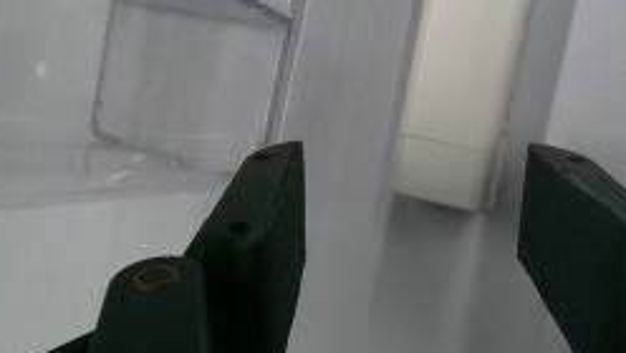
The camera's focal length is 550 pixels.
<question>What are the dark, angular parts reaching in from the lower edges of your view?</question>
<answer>Gripper fingers</answer>
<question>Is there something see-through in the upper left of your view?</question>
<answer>Yes, there is a clear, plastic-looking container there.</answer>
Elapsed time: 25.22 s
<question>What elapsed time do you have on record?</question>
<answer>25.22 s</answer>
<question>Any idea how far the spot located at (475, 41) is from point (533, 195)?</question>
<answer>about 3.1 cm</answer>
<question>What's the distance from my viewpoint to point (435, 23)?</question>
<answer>about 10.2 cm</answer>
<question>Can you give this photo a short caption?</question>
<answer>Gripper above an off-white object</answer>
